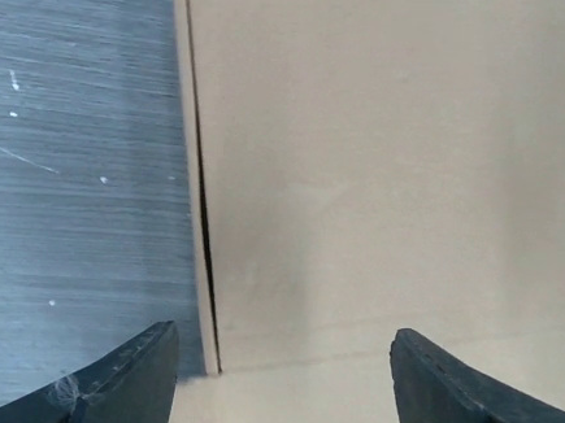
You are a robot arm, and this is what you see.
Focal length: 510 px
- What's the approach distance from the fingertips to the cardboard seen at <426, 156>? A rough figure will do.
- 0.12 m
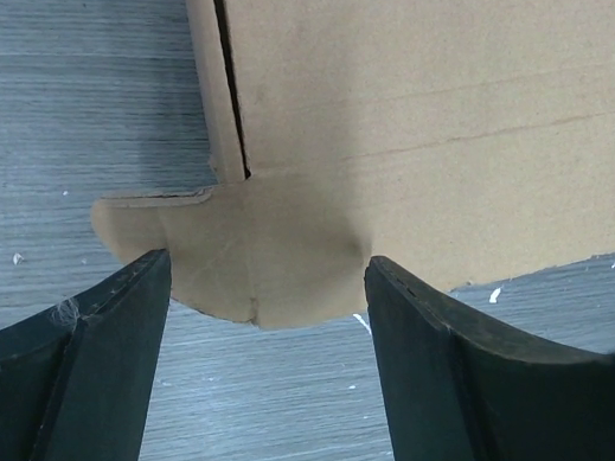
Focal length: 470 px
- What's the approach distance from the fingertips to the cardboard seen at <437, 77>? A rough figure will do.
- 0.04 m
